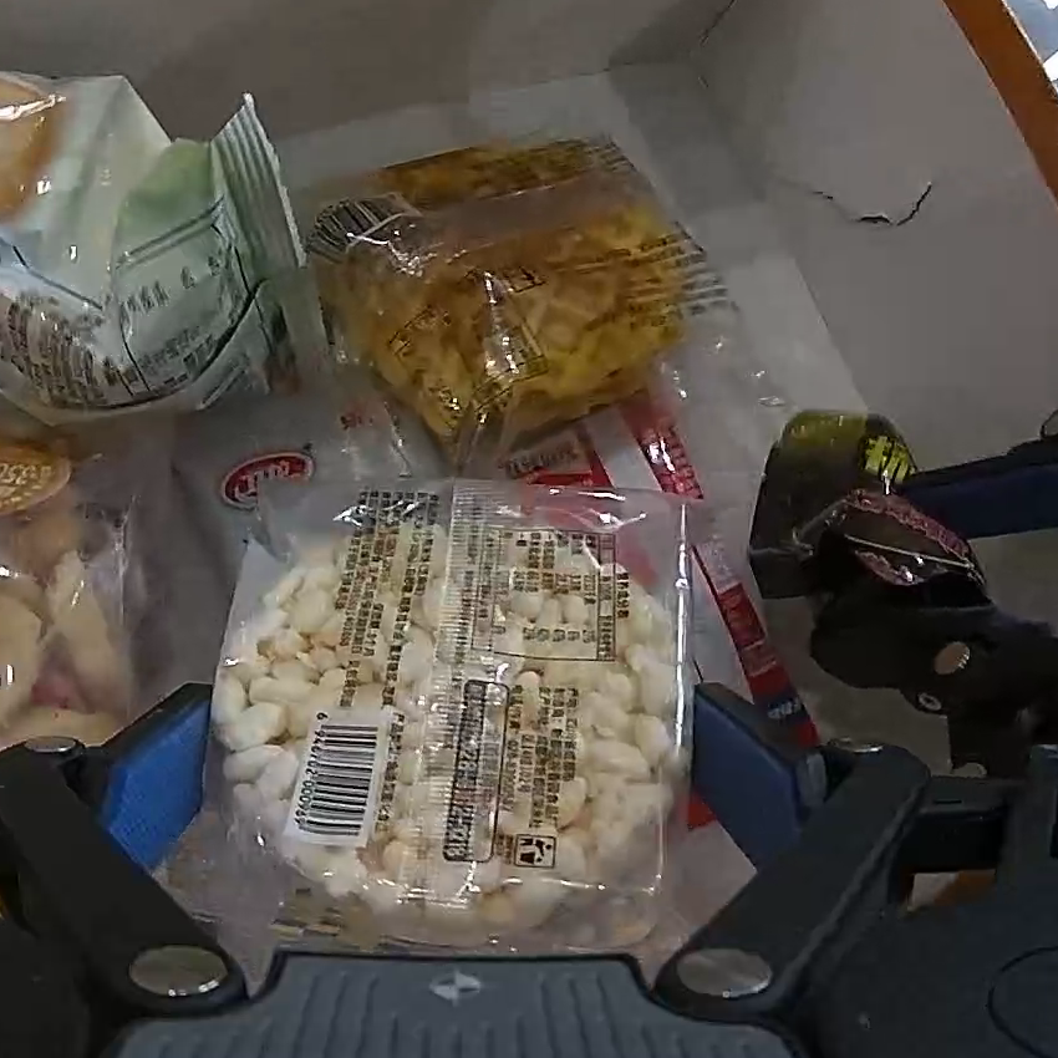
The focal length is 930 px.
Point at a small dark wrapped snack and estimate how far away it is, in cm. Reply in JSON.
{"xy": [874, 522], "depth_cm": 17.7}
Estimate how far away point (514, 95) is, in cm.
26.2
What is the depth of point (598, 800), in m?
0.12
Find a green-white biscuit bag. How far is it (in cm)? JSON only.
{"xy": [65, 260], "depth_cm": 14.7}
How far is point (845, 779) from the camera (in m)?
0.09
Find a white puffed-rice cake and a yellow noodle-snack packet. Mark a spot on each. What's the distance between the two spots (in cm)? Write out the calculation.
White puffed-rice cake: at (451, 708), depth ~ 13.1 cm
Yellow noodle-snack packet: at (525, 285), depth ~ 21.0 cm
Gap in the image plane ~ 7.9 cm
Depth gap = 21.0 - 13.1 = 7.9 cm
Distance = sqrt(gap in the image plane**2 + depth gap**2) = sqrt(7.9**2 + 7.9**2) = 11.2 cm
